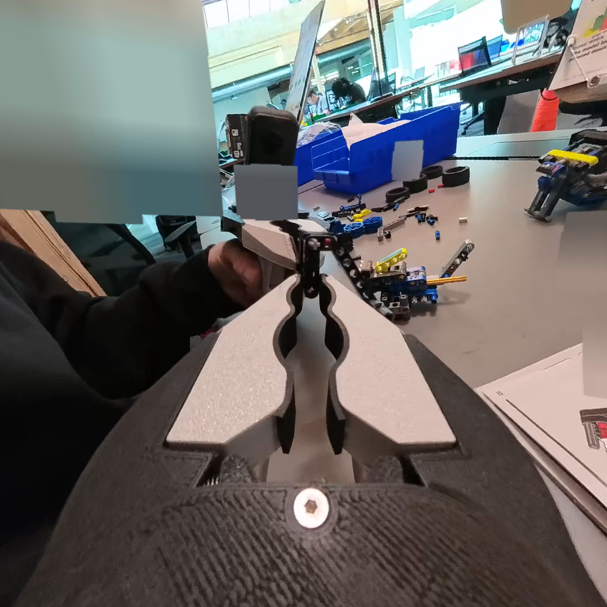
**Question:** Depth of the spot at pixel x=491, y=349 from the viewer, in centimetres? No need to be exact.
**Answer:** The spot at pixel x=491, y=349 sits 21 centimetres from the camera.

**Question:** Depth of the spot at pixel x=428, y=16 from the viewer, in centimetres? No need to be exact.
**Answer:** The spot at pixel x=428, y=16 sits 489 centimetres from the camera.

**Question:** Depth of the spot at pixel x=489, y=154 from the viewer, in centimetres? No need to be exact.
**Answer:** The spot at pixel x=489, y=154 sits 60 centimetres from the camera.

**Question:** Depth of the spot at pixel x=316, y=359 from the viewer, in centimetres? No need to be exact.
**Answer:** The spot at pixel x=316, y=359 sits 26 centimetres from the camera.

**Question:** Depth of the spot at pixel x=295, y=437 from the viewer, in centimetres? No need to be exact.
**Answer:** The spot at pixel x=295, y=437 sits 20 centimetres from the camera.

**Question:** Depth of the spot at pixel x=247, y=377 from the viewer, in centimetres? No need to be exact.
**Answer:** The spot at pixel x=247, y=377 sits 8 centimetres from the camera.

